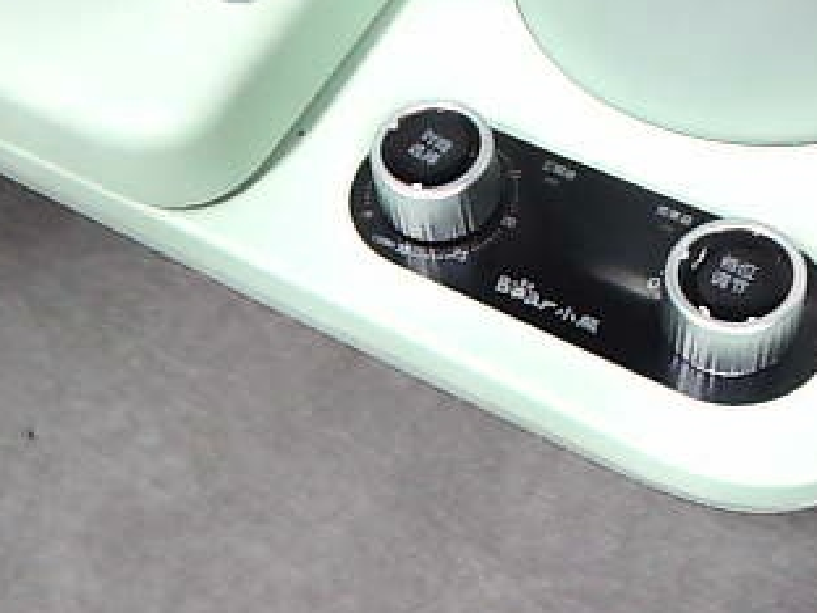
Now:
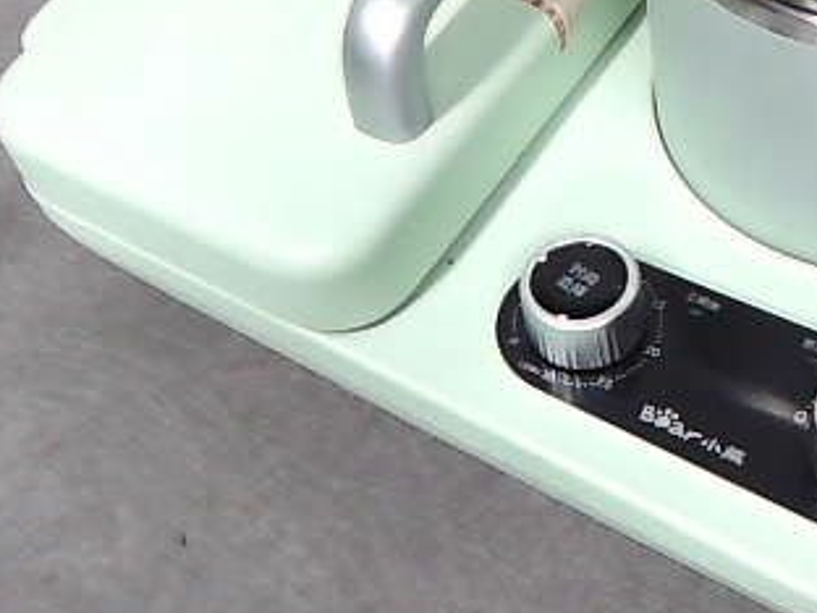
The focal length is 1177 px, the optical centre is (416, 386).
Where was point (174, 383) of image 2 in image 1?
[16, 272]
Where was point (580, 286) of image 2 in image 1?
[432, 154]
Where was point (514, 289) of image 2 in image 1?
[367, 160]
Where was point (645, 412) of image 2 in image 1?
[501, 283]
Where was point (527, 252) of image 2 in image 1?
[379, 121]
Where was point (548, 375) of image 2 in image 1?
[403, 249]
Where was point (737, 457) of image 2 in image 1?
[591, 325]
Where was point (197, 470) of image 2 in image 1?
[44, 361]
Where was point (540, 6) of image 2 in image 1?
out of view
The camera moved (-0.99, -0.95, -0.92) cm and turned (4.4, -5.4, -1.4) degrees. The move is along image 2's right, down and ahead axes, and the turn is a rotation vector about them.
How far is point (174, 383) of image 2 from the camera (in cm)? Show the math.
Match in image 1: (16, 272)
Lens distortion: small
Corrected for the turn = (16, 272) rotated by (-4.4, 5.4, 1.4) degrees = (140, 357)
Parallax in x = 140 - 174 = -34 px
Pixels from centre = 140 - 416 = -276 px
Depth = (focal length * move right - pixels from centre * move ahead) / parallax = (1177 * (-0.99) - (-276) * (-0.92)) / (-34) = (-1165.23 - 253.92) / (-34) = -1419.15 / (-34) = 41.7 cm
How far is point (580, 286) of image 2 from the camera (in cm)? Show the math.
Match in image 1: (432, 154)
Lens distortion: small
Corrected for the turn = (432, 154) rotated by (-4.4, 5.4, 1.4) degrees = (547, 247)
Parallax in y = 247 - 286 = -39 px
Pixels from centre = 247 - 386 = -139 px
Depth = (focal length * move down - pixels from centre * move ahead) / parallax = (1177 * (-0.95) - (-139) * (-0.92)) / (-39) = (-1118.15 - 127.88) / (-39) = -1246.03 / (-39) = 31.9 cm
